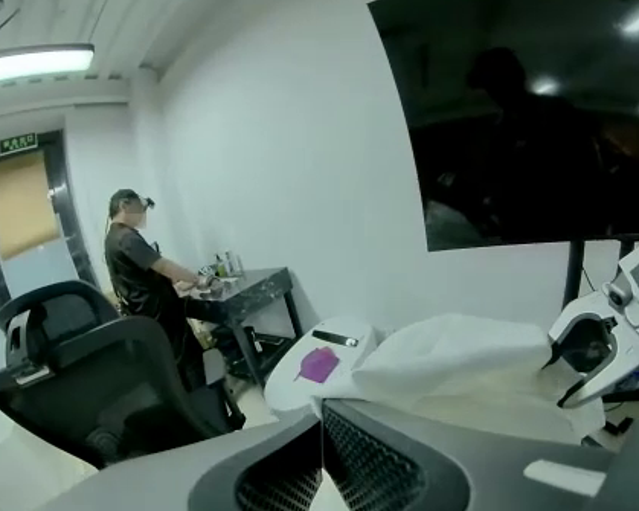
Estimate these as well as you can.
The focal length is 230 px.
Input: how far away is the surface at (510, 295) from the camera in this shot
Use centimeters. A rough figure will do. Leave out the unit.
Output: 83
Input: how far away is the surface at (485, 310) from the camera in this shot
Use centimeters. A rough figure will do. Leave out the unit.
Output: 90
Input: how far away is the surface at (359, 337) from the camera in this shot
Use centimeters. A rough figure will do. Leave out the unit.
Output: 107
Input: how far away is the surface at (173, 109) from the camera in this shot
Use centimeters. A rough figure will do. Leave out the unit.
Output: 166
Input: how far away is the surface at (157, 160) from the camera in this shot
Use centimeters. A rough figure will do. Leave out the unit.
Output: 175
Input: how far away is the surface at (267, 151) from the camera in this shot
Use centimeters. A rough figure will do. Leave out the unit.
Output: 130
